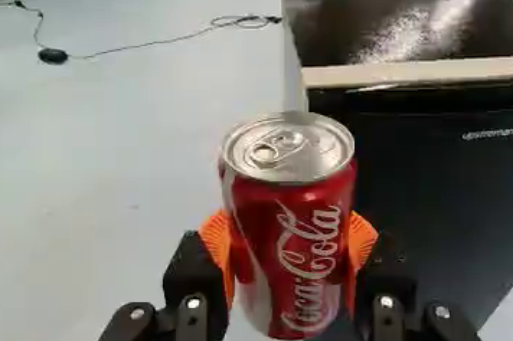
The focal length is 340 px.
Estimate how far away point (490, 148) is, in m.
0.464
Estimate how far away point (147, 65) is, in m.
2.215
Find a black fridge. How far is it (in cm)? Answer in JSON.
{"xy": [486, 114], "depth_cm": 42.8}
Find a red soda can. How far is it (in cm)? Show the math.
Pixel: (294, 253)
Edges: (232, 225), (348, 225)
Span in pixels = 348 - 232 = 116 px
Actual span ~ 5.1 cm
Depth = focal length * actual span / span in pixels = 340 * 5.1 / 116 = 14.9 cm
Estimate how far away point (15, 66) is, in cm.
221.0
